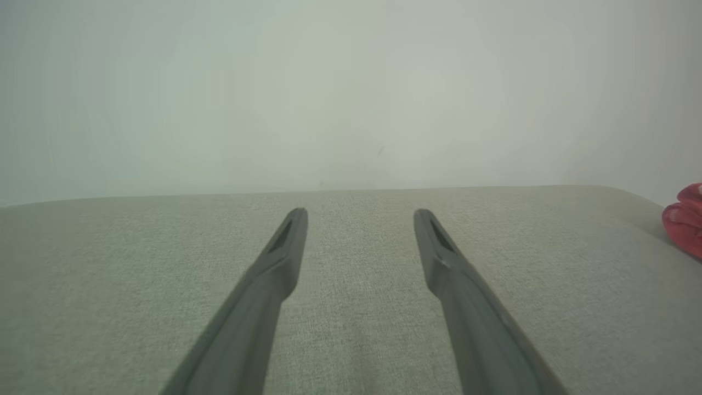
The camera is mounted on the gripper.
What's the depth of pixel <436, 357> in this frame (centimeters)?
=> ~16.4 centimeters
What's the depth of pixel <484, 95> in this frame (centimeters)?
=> ~53.2 centimeters
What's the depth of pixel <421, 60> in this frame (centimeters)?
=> ~47.1 centimeters
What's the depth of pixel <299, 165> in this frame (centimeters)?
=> ~51.3 centimeters
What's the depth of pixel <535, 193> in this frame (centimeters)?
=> ~43.1 centimeters
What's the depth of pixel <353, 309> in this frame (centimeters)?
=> ~18.8 centimeters
